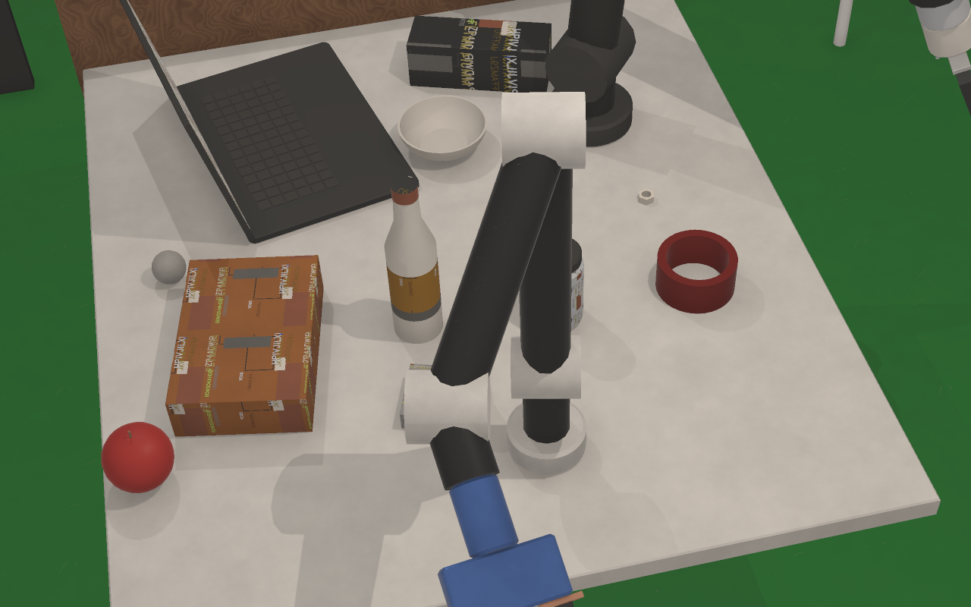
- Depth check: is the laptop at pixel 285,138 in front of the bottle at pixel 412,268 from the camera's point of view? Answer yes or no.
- No
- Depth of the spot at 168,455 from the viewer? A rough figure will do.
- 1.6 m
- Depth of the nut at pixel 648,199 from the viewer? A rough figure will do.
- 1.9 m
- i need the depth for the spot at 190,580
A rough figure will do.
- 1.6 m
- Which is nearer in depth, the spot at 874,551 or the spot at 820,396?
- The spot at 820,396
